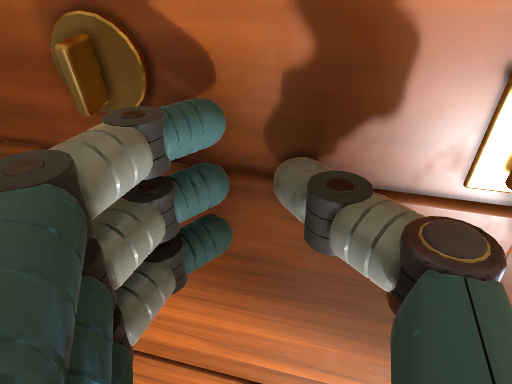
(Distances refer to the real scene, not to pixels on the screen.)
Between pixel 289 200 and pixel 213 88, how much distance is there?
7.7 cm

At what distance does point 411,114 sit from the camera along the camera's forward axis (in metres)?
0.179

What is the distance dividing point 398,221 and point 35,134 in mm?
256

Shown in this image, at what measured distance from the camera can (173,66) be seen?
0.644 ft

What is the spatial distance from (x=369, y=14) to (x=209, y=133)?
0.090 metres

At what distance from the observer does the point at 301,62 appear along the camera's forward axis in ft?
0.580

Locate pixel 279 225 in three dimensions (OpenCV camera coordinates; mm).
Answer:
(16, 23, 245)

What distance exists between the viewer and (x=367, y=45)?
0.164 m

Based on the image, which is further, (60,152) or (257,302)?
(257,302)

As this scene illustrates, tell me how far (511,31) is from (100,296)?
191 millimetres

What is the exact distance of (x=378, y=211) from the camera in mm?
147

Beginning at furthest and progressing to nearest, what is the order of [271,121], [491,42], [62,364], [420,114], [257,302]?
[257,302], [271,121], [420,114], [491,42], [62,364]

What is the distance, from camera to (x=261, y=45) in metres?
0.177

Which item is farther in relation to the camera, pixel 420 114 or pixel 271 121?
pixel 271 121

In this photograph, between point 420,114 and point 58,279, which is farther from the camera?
point 420,114

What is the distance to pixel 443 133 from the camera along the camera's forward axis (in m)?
0.181

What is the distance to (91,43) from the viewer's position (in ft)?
0.635

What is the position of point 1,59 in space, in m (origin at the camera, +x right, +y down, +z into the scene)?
(-0.162, -0.084, 0.224)

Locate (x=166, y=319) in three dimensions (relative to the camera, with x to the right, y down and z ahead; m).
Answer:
(-0.097, 0.138, 0.382)

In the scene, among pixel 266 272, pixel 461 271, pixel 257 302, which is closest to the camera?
pixel 461 271

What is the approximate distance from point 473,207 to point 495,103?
0.199 feet

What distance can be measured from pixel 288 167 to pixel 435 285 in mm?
98

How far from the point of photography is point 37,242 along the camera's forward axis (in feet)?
0.268
